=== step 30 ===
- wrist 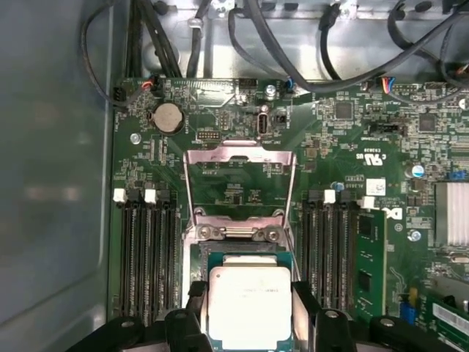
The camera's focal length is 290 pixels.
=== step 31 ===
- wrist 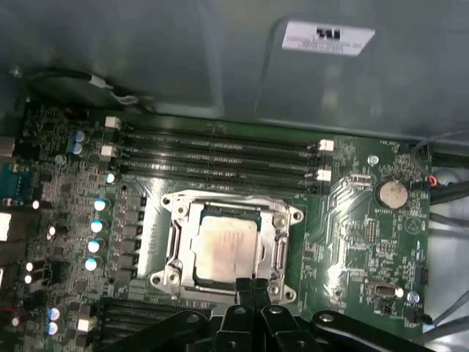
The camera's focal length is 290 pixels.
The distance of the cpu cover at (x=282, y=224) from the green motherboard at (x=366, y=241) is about 6.3 centimeters.
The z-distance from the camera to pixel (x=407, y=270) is 20.5 centimeters.
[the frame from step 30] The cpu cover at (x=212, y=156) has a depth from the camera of 20.2 centimeters.
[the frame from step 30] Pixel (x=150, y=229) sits 20.0 centimeters from the camera.
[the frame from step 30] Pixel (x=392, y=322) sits 10.3 centimeters from the camera.
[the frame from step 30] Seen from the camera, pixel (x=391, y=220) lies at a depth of 19.9 centimeters.
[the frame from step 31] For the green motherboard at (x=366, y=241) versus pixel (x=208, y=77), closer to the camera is pixel (x=208, y=77).
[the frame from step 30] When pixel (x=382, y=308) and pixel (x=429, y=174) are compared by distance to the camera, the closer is pixel (x=382, y=308).
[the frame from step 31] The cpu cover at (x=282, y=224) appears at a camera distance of 20.2 centimeters.
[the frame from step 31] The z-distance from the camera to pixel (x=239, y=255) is 19.8 centimeters.
